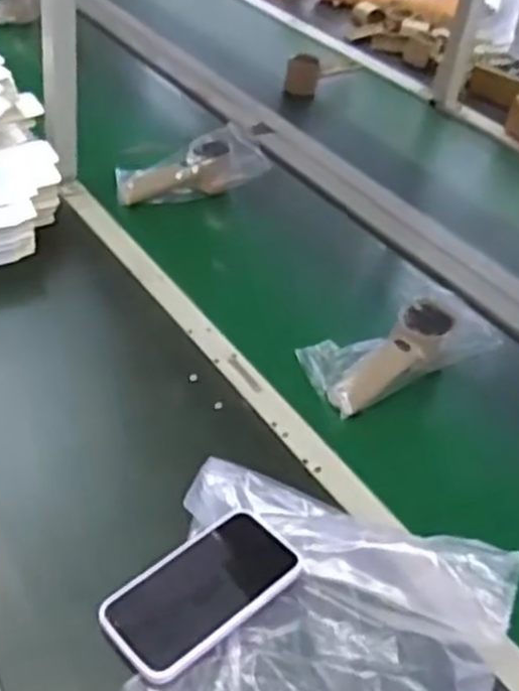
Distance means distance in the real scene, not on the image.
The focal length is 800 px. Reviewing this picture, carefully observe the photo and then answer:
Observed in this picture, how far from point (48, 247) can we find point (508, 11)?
1.362 metres

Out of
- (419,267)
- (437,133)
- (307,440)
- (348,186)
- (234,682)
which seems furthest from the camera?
(437,133)

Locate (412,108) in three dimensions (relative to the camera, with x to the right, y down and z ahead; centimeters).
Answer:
(26.4, -41.2, 141.4)

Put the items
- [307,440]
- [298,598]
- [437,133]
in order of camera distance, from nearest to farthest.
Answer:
[298,598], [307,440], [437,133]

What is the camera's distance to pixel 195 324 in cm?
84.3

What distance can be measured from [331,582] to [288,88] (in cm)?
93.8

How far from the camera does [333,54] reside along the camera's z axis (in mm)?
1495

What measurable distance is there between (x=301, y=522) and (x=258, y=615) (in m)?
0.095

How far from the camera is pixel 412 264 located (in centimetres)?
101.7

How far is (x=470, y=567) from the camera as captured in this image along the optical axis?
23.49 inches

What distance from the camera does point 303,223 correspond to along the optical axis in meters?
1.069

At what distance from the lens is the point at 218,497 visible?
65.7 cm

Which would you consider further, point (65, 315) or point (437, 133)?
point (437, 133)

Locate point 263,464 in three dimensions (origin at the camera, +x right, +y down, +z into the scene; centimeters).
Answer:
(0.3, 10.7, 72.0)

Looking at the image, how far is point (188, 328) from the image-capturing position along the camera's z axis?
83.5 centimetres

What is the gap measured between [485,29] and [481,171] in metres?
0.649

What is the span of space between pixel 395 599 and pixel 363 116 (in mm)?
1037

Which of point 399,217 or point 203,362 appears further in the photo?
point 399,217

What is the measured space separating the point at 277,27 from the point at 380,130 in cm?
40.9

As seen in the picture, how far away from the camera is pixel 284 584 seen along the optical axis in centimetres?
61.4

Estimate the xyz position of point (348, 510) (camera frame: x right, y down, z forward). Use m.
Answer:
(0.074, 0.138, 0.681)

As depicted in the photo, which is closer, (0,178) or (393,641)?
(393,641)

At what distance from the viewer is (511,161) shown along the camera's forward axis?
4.355 feet
